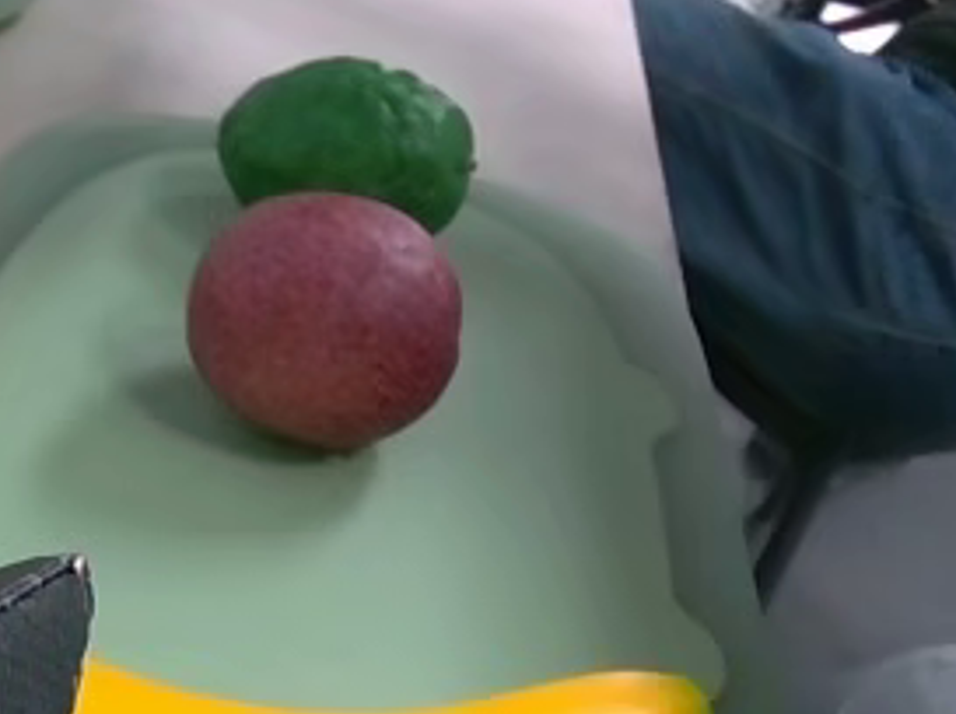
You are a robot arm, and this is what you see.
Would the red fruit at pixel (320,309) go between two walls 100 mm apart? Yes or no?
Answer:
Yes
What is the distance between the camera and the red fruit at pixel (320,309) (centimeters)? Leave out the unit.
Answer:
29.8
